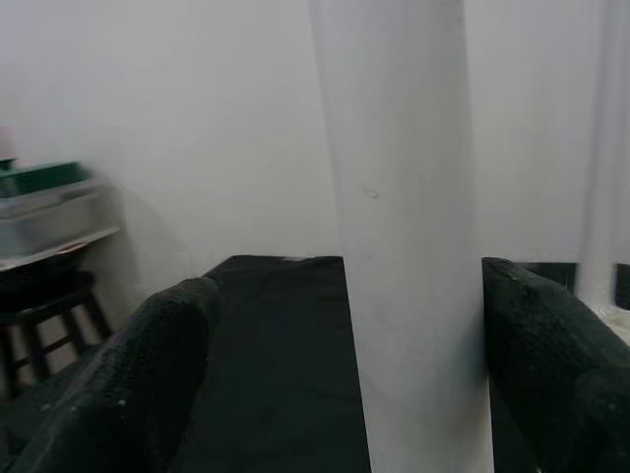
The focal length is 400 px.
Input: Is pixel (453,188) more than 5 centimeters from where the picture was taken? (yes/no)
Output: Yes
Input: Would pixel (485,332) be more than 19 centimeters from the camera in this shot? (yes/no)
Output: No
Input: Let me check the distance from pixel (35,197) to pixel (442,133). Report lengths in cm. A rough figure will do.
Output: 97 centimeters
